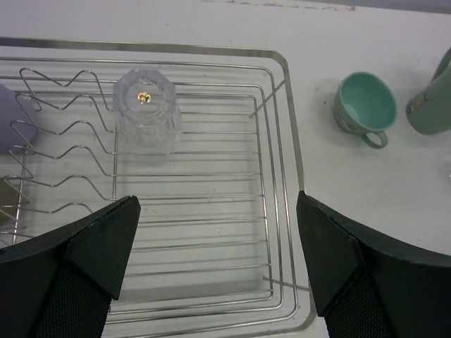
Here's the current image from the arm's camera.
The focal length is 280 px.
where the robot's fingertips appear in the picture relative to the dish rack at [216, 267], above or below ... Above.
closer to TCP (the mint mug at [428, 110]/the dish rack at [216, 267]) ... The dish rack.
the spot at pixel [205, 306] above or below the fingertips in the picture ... Below.
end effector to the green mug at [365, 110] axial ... 27.8 cm.
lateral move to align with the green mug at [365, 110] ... 22.5 cm to the right.
